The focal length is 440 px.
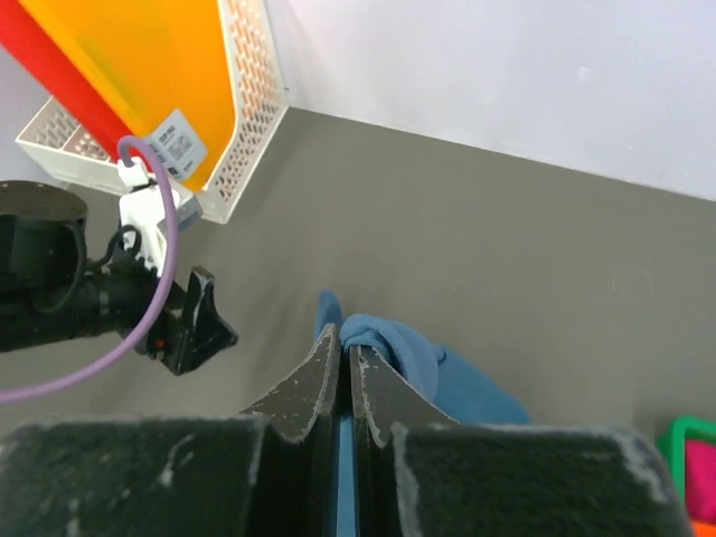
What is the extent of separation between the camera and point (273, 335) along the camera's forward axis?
0.591 m

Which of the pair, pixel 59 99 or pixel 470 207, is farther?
pixel 470 207

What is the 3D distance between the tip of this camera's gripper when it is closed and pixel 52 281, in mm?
261

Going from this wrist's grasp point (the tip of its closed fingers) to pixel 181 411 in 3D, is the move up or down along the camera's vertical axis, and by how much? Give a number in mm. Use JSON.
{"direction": "down", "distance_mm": 156}

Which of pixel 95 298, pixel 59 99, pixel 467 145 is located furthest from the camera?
pixel 467 145

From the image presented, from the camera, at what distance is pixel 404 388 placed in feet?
0.296

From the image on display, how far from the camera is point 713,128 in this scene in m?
0.551

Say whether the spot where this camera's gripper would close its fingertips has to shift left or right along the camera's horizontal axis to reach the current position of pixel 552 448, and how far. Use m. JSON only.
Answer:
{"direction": "right", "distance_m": 0.018}

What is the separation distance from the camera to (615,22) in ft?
1.579

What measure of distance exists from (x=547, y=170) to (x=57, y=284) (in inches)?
25.74

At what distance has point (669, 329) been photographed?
56.5 centimetres

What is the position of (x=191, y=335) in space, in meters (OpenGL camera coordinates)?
(-0.145, -0.055, -0.382)

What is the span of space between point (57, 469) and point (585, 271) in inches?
26.25

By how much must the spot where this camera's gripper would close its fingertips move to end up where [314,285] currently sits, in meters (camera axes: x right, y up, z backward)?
(-0.057, 0.001, -0.470)

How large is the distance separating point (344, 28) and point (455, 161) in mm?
257

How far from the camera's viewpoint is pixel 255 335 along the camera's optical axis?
592 mm

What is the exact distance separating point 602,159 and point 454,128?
0.736 ft

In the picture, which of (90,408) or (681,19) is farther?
(90,408)

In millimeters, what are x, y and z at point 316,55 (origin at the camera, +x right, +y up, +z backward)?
(-63, 327, -658)

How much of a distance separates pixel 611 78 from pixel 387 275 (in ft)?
1.233

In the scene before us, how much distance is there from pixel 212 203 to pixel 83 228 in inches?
13.03

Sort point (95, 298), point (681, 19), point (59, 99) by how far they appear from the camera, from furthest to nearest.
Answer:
point (59, 99) → point (681, 19) → point (95, 298)

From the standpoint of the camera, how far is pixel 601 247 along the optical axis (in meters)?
0.620

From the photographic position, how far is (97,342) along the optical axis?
1.961 feet

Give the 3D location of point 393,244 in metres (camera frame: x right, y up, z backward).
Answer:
(0.051, 0.041, -0.640)

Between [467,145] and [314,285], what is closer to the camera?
[314,285]

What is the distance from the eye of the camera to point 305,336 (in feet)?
1.927
